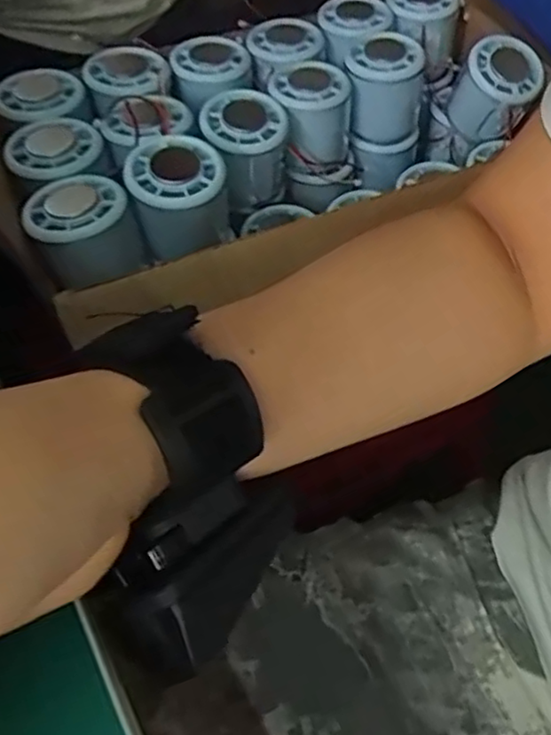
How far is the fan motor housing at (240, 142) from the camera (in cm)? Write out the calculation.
Opposite edges: (243, 89), (243, 213)
Physical size ~ 8.8 cm
Size in pixels = 213 - 89 = 124 px
Focal length ~ 670 px
Depth = focal length * physical size / size in pixels = 670 * 8.8 / 124 = 47.5 cm
